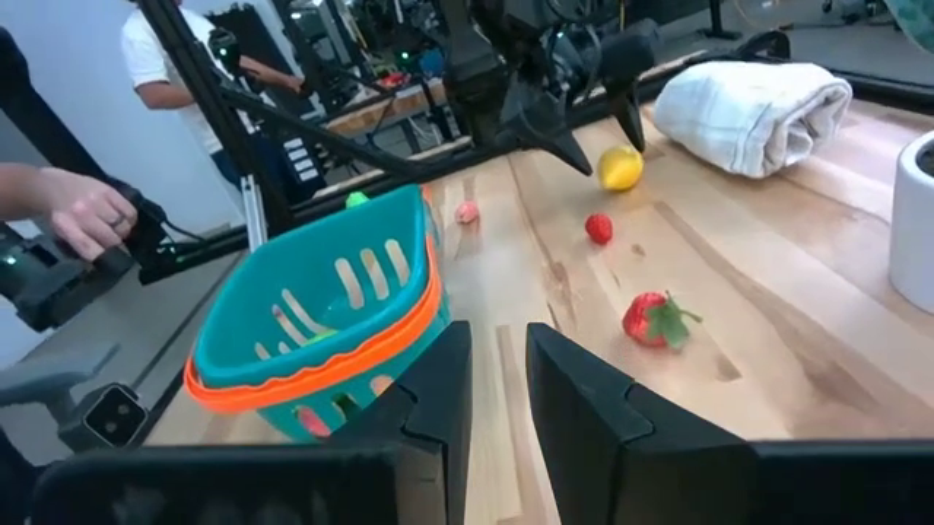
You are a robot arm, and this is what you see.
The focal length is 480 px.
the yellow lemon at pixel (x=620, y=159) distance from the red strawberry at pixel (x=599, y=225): 3.9in
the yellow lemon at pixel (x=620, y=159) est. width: 1.7in
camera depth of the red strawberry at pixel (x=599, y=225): 16.5in
